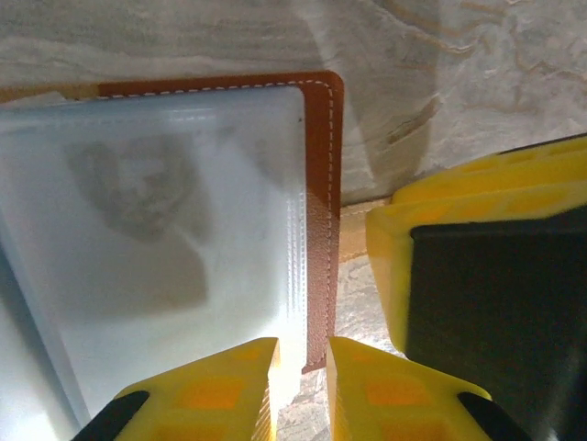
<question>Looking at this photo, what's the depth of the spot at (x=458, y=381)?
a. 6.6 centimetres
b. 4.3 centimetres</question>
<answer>a</answer>
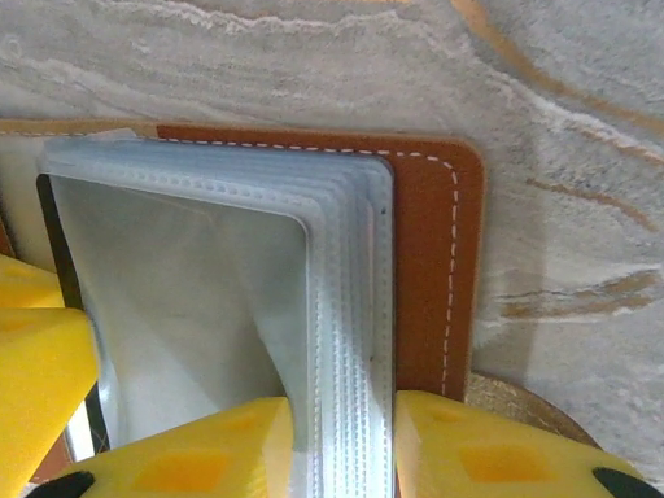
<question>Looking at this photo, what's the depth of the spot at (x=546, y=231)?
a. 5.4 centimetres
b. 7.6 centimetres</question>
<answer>b</answer>
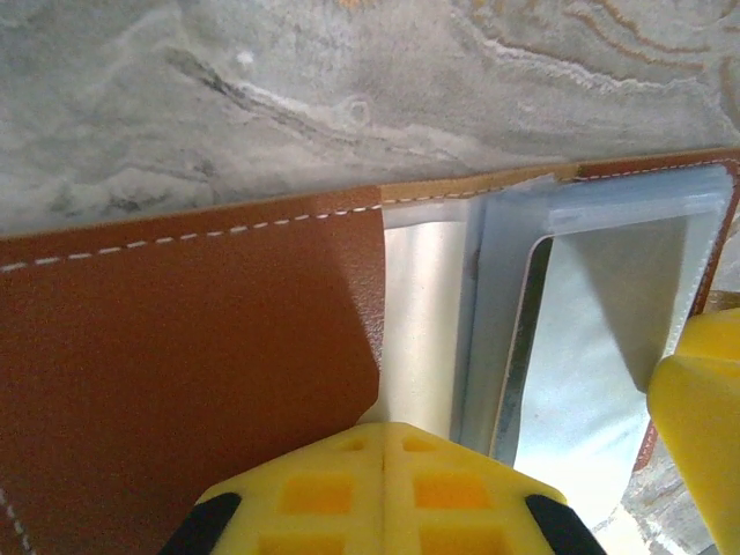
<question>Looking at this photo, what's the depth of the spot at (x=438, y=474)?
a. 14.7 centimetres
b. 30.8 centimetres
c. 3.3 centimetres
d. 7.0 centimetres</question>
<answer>d</answer>
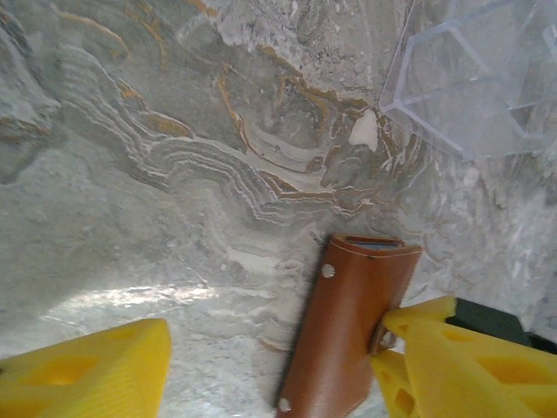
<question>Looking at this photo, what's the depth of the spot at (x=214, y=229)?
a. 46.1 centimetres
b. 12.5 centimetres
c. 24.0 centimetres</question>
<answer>b</answer>
